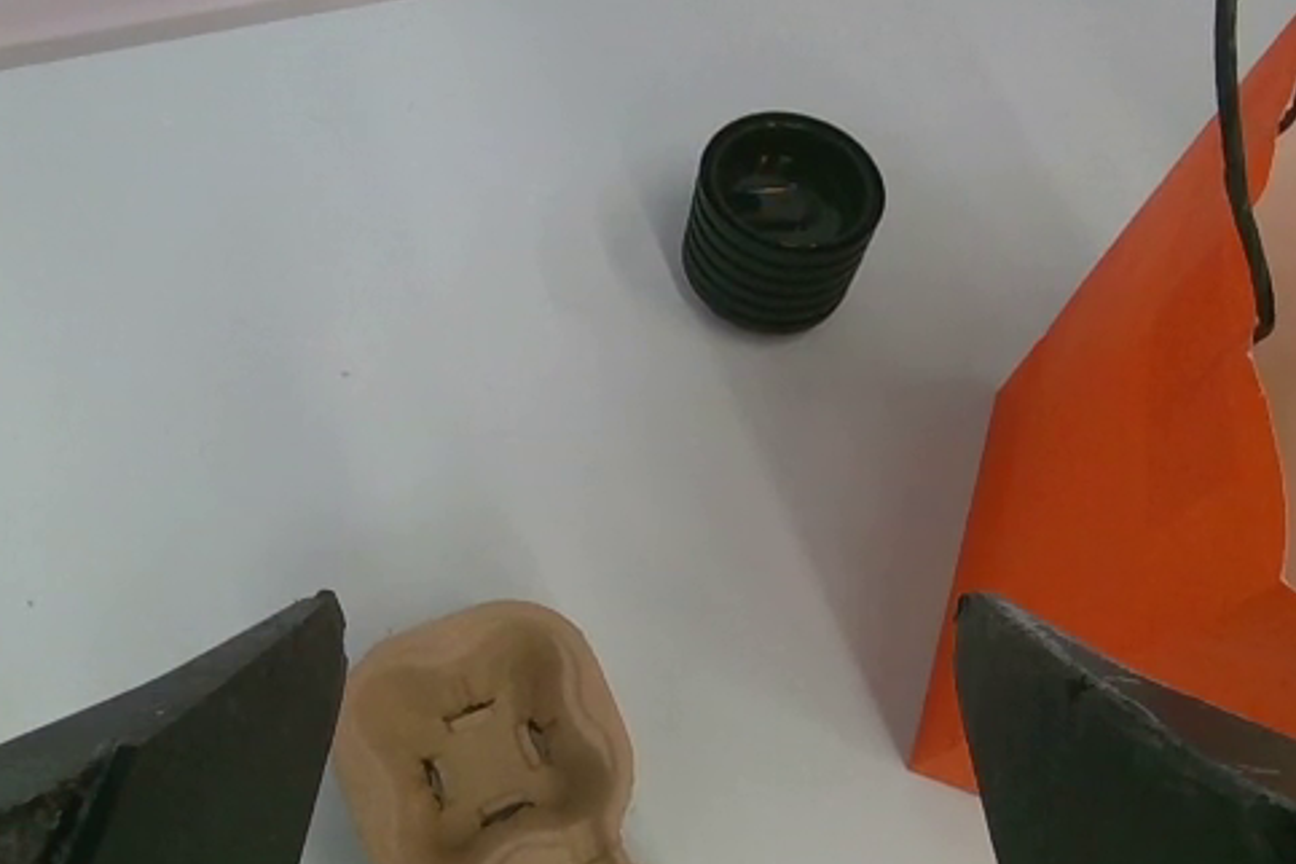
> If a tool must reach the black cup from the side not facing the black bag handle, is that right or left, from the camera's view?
left
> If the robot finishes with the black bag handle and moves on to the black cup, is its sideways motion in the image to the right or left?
left
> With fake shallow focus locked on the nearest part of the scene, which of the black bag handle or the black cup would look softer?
the black cup
